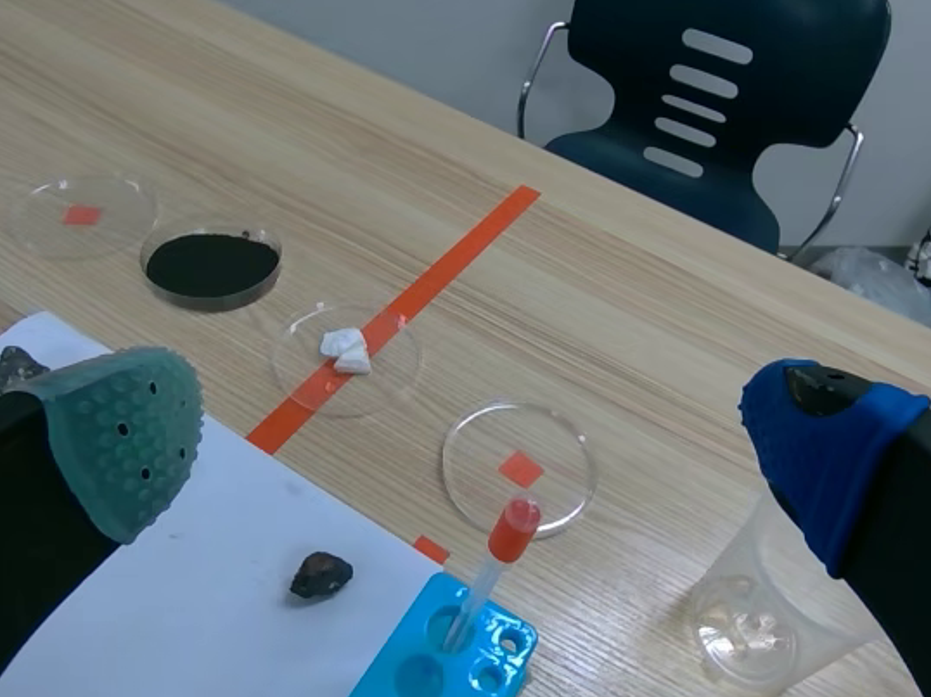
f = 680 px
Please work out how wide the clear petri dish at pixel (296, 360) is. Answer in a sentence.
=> The clear petri dish at pixel (296, 360) has a width of 9.2 centimetres.
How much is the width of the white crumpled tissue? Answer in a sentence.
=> The breadth of the white crumpled tissue is about 2.8 centimetres.
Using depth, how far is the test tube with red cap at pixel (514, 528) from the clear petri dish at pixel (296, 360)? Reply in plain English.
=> Straight-line distance, the test tube with red cap at pixel (514, 528) to the clear petri dish at pixel (296, 360): 26.3 centimetres.
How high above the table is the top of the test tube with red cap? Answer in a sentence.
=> Measured up from the table, the highest point of the test tube with red cap is at 15.7 centimetres.
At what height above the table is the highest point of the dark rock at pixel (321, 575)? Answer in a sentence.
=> The top of the dark rock at pixel (321, 575) is 2.2 centimetres above the table.
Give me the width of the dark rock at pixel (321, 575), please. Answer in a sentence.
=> In reality, the dark rock at pixel (321, 575) is 2.1 centimetres wide.
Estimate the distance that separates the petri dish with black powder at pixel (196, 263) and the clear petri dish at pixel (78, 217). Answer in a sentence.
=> In the real scene, the petri dish with black powder at pixel (196, 263) and the clear petri dish at pixel (78, 217) are separated by 9.8 centimetres, point to point.
